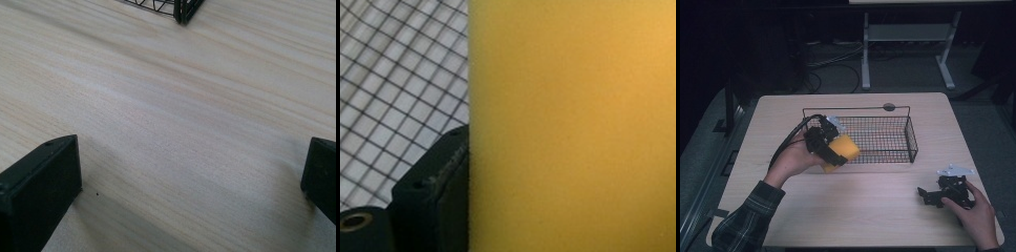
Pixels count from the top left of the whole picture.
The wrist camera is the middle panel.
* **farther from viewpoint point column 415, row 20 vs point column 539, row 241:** Point column 415, row 20
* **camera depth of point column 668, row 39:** 0.077 m
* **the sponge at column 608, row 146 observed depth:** 0.077 m
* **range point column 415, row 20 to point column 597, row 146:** 0.214 m
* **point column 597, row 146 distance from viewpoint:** 0.077 m
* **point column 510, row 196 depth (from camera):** 0.079 m
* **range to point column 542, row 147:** 0.079 m
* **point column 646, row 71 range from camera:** 0.077 m
